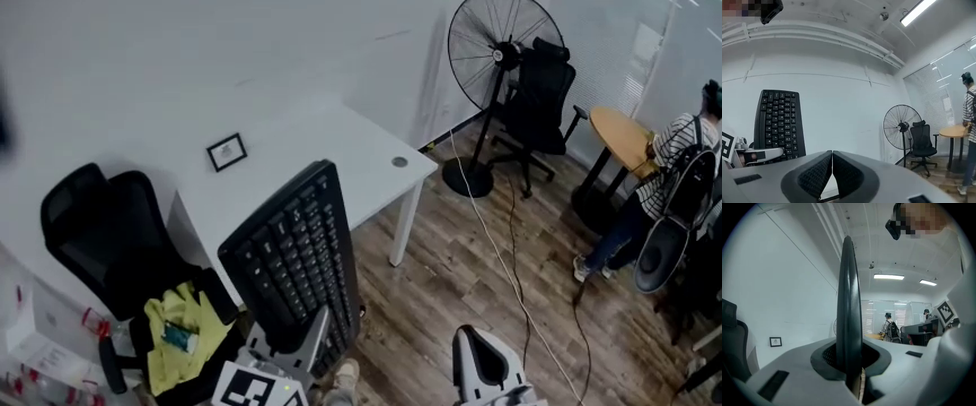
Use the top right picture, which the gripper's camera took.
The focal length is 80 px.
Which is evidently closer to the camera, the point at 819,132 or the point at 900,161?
the point at 819,132

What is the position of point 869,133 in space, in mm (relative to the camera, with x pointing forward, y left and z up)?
(1468, -402, -591)

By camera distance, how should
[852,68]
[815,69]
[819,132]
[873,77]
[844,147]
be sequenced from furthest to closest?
1. [873,77]
2. [852,68]
3. [815,69]
4. [844,147]
5. [819,132]

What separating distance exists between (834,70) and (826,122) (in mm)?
1021

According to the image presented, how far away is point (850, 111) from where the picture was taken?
1403mm

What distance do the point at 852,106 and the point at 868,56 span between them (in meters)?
1.92

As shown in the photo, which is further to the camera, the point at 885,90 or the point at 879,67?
the point at 879,67

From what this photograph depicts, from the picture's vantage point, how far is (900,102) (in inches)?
98.90

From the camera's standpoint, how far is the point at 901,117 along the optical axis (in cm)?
133.6

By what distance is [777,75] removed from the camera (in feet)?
3.16

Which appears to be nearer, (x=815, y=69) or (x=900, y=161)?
(x=815, y=69)

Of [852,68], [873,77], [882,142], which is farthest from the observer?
[873,77]

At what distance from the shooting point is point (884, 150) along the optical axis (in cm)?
153.5

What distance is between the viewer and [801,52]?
1343mm

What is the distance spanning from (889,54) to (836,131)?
214.7cm

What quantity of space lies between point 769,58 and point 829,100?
1.38 metres

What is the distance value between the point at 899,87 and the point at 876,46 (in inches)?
62.99

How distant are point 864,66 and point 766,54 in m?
2.23

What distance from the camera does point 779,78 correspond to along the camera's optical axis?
967 mm

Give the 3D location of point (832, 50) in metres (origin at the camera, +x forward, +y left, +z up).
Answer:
(1.780, 0.335, 1.229)

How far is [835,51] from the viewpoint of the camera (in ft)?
5.95

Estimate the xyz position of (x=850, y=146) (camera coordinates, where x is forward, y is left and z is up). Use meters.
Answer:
(1.193, -0.047, -0.718)

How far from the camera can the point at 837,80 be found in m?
1.50
